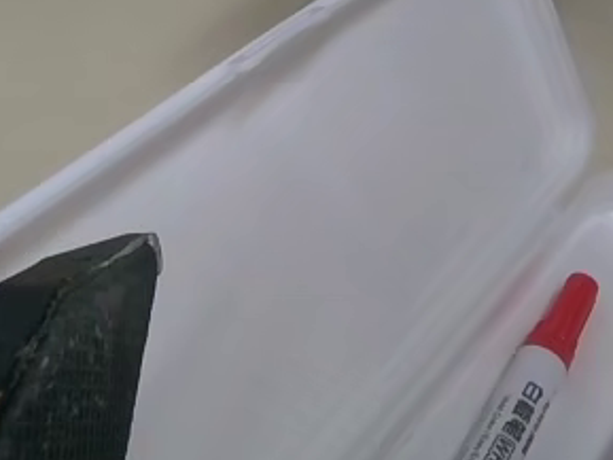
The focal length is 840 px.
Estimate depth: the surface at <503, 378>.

21.8 cm.

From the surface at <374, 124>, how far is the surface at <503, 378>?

7.5 cm.

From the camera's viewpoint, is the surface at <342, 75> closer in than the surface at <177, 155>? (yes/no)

No.

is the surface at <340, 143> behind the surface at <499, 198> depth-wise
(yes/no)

No.

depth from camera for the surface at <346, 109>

20.3 cm.

